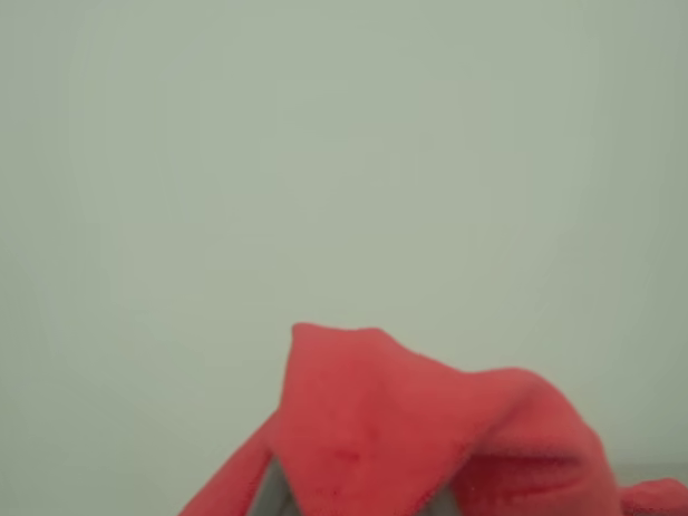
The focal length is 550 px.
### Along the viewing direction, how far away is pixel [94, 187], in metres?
0.721m

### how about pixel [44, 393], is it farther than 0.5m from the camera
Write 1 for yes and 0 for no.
1

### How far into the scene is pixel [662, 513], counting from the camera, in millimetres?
353mm

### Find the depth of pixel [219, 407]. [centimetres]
78.0cm

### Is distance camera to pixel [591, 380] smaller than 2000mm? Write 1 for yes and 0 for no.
1

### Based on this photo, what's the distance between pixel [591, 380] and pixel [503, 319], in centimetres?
16.9cm

